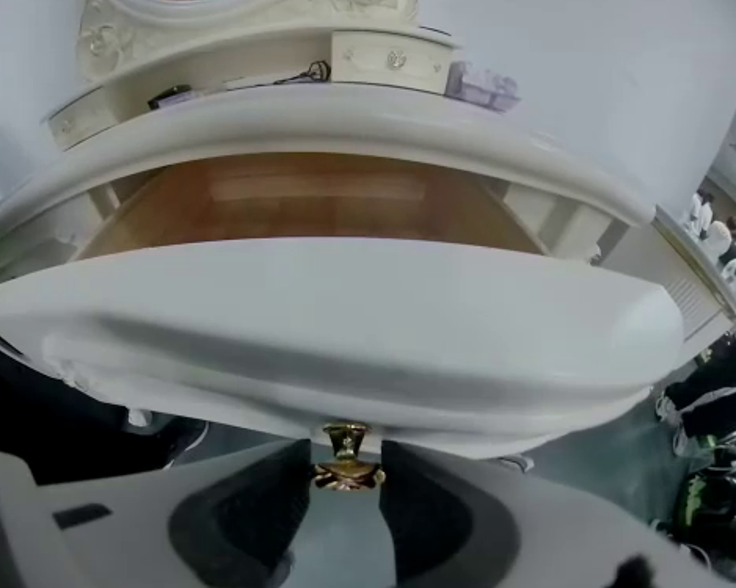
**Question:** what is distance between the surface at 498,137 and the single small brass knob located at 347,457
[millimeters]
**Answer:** 170 millimeters.

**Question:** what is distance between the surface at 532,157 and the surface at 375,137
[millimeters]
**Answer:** 85 millimeters.

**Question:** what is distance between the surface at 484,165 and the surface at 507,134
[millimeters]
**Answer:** 21 millimeters.

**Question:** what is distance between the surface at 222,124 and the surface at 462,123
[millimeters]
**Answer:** 115 millimeters.

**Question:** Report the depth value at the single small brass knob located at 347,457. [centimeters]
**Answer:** 8.9 centimeters.

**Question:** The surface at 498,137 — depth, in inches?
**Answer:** 4.1 inches.

